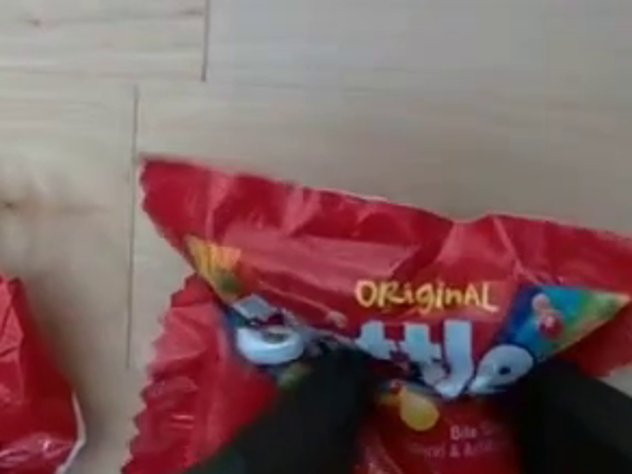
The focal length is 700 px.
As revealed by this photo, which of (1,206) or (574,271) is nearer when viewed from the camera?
(574,271)

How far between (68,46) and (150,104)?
0.048ft

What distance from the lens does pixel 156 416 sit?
10.3 centimetres

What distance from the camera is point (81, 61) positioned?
0.106 meters

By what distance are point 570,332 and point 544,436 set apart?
0.56 inches

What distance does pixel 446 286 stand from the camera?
0.289ft

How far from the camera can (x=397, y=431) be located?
9.7 centimetres

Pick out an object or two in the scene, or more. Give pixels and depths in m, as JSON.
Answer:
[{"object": "red packet", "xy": [405, 366], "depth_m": 0.093}]

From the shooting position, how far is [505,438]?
96 millimetres

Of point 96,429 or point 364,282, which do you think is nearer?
point 364,282

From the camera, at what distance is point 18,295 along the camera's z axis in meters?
0.107

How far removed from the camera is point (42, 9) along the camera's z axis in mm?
106

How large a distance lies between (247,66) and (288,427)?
5.4 centimetres

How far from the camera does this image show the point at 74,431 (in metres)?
0.107

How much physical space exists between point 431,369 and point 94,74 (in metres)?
0.065

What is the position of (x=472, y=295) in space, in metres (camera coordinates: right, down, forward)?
(0.020, 0.007, 0.088)

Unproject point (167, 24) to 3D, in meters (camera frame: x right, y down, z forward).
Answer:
(-0.021, -0.031, 0.104)
